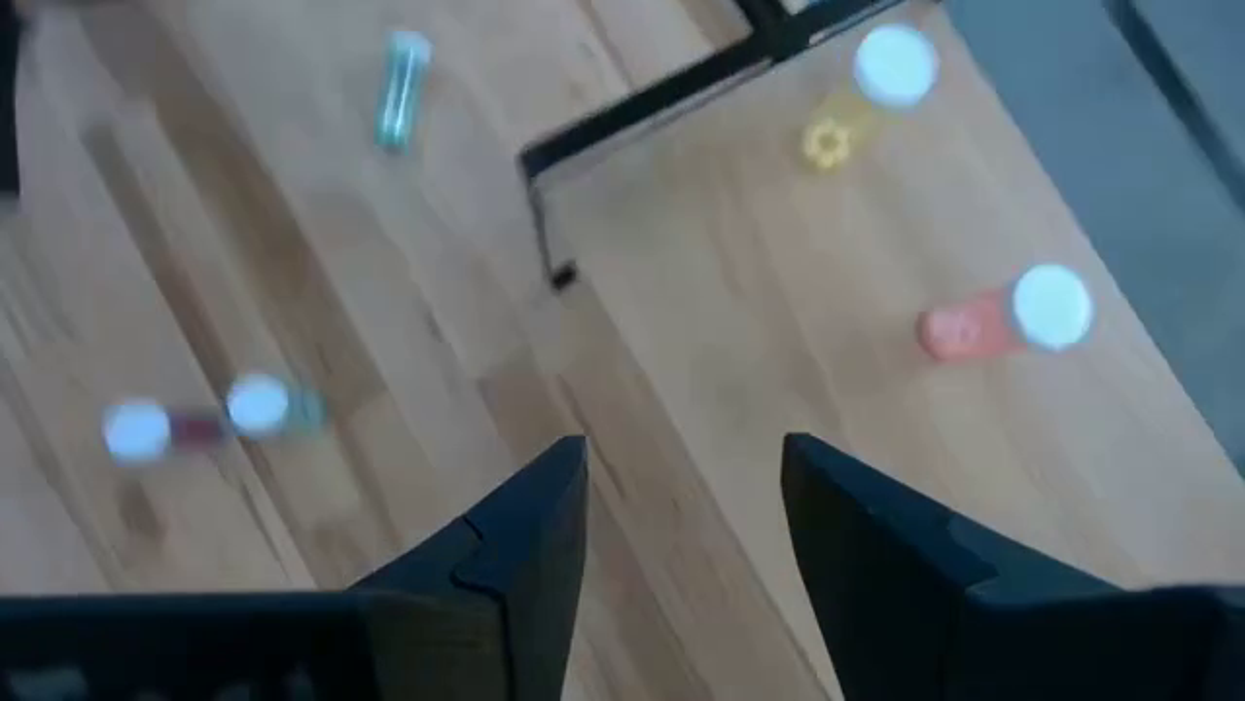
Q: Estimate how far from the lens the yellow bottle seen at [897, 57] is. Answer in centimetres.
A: 20.1 centimetres
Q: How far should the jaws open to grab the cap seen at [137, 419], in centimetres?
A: 3.0 centimetres
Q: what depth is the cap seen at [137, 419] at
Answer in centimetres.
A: 30.2 centimetres
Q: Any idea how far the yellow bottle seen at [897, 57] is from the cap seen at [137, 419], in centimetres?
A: 36.4 centimetres
